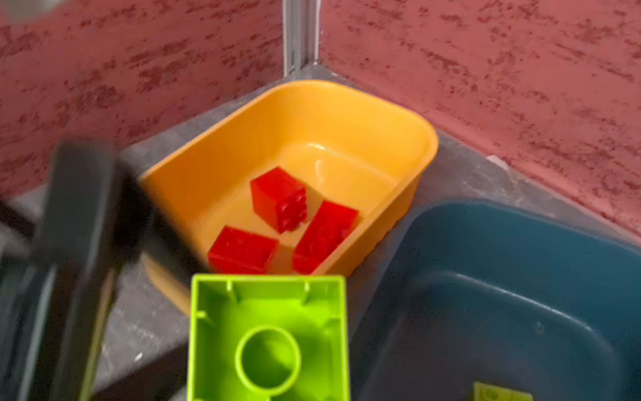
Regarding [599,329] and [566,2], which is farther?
[566,2]

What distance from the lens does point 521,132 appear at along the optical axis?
46.0cm

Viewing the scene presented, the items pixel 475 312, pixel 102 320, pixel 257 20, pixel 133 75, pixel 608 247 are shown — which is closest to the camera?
pixel 102 320

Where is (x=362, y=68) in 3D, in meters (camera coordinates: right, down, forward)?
(0.047, -0.152, 0.585)

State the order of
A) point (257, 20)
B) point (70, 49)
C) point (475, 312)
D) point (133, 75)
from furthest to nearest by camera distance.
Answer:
1. point (257, 20)
2. point (133, 75)
3. point (70, 49)
4. point (475, 312)

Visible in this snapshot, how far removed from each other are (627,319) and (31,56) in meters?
0.528

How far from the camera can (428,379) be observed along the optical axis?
10.88 inches

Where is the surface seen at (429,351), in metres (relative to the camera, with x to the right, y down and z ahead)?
(0.071, 0.097, 0.292)

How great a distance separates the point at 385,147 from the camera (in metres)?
0.410

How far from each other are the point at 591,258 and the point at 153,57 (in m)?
0.458

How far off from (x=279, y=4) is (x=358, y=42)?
0.382 feet

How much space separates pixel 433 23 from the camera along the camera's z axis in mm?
486

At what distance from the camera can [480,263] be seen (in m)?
0.327

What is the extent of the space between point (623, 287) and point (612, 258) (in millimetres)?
19

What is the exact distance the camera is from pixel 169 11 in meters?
0.487

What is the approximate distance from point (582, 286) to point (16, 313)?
1.066 ft

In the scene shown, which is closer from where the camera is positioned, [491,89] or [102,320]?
[102,320]

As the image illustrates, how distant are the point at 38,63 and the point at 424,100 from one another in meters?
0.415

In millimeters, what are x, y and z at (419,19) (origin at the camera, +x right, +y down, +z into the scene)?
(98, -173, 496)

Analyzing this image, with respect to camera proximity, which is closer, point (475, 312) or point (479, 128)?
point (475, 312)

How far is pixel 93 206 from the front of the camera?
0.073m

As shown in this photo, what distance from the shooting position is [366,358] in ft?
0.895

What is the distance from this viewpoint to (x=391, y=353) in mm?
288
